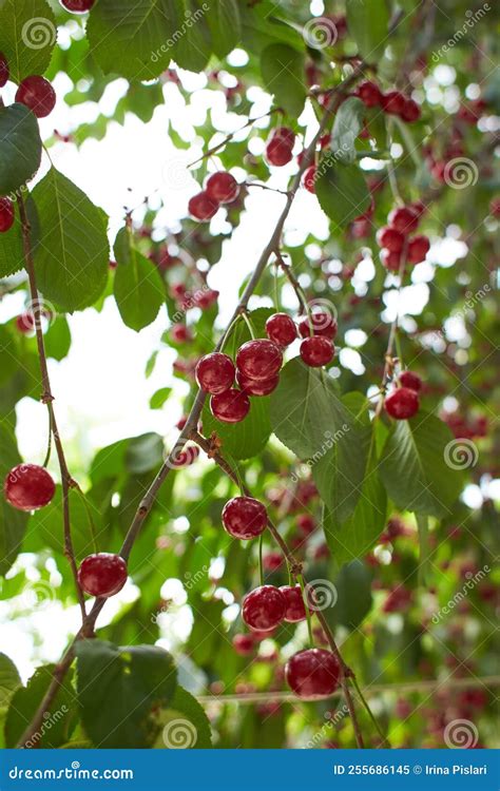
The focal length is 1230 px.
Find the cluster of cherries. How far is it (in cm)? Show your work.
Location: (262, 363)
Opposite edges: (210, 394), (334, 320)
Size in the image = sqrt((334 - 210)**2 + (394 - 320)**2) = 144 px
Real size ~ 5.6 cm
Distance from the camera = focal length * real size / size in the image = 1230 * 5.6 / 144 = 47.8 cm
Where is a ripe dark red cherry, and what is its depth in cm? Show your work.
Location: (312, 673)
Opposite edges: (285, 674), (340, 671)
Size in the image = sqrt((340 - 285)**2 + (674 - 671)**2) = 55 px
Real size ~ 2.0 cm
Distance from the camera = focal length * real size / size in the image = 1230 * 2.0 / 55 = 44.7 cm
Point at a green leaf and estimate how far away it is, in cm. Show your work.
Location: (69, 244)
Opposite edges: (56, 170), (79, 309)
Size in the image = sqrt((79 - 56)**2 + (309 - 170)**2) = 141 px
Real size ~ 5.4 cm
Distance from the camera = focal length * real size / size in the image = 1230 * 5.4 / 141 = 47.1 cm
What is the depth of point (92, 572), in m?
0.430
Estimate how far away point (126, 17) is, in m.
0.490
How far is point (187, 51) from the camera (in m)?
0.529
